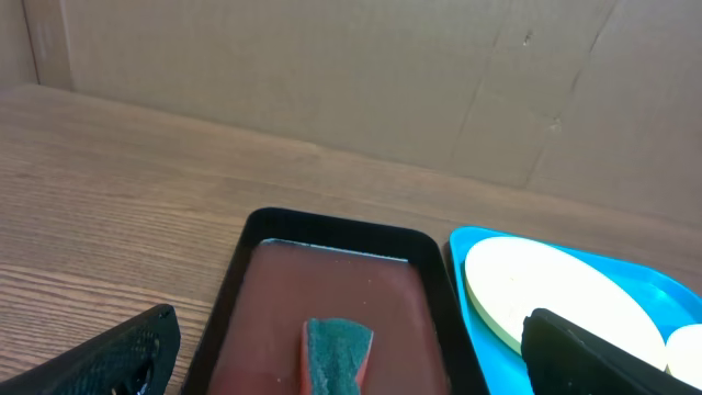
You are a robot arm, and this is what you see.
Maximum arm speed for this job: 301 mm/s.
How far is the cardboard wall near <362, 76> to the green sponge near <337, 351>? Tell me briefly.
Just about 0.415 meters.
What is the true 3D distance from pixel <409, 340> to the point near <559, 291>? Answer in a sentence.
I'd say 0.203 meters.
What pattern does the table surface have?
It has a brown wood grain with fine lines.
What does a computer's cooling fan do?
It moves air to carry heat away from the parts inside.
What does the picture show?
A gripper is over a wooden surface with a black tray holding a green and red item, next to a blue tray with white round objects.
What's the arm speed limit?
301 mm/s
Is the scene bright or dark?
Bright
